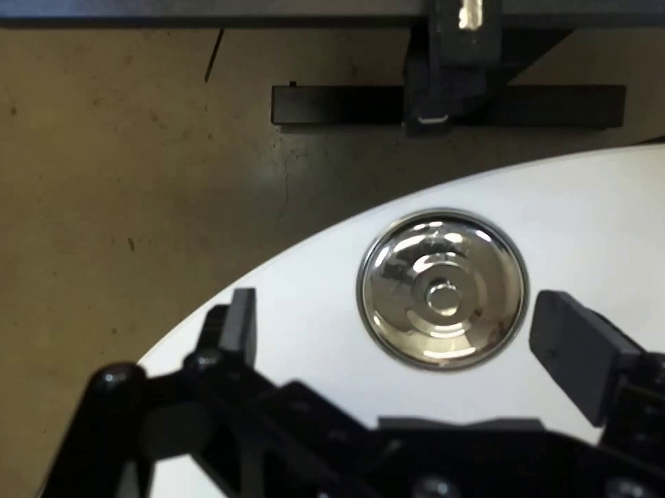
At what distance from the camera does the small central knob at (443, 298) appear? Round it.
11 inches

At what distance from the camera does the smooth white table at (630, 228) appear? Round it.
11 inches

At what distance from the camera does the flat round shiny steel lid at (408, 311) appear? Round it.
11 inches

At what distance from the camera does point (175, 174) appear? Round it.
42 inches

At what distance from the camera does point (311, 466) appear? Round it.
3 inches

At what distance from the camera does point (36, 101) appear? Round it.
42 inches

